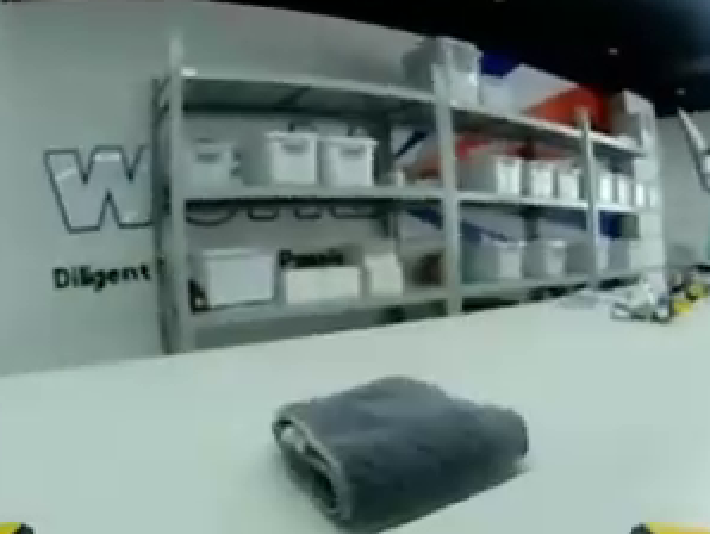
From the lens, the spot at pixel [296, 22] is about 306cm away.
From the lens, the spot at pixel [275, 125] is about 293cm away.
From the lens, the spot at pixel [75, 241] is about 235cm away.
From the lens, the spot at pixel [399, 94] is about 266cm away.
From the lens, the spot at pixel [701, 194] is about 500cm away.
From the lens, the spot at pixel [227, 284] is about 241cm away.
